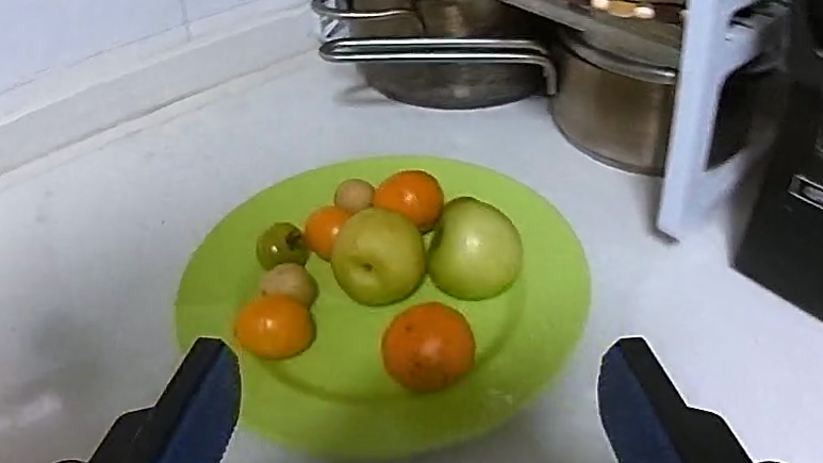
Select false or true: the orange fruit @ (430, 342) is to the left of the green fruit @ (282, 242).
A) true
B) false
Answer: B)
Asked which side of the green fruit @ (282, 242) the orange fruit @ (430, 342) is on, which answer would be the truth, left or right?
A) right
B) left
Answer: A)
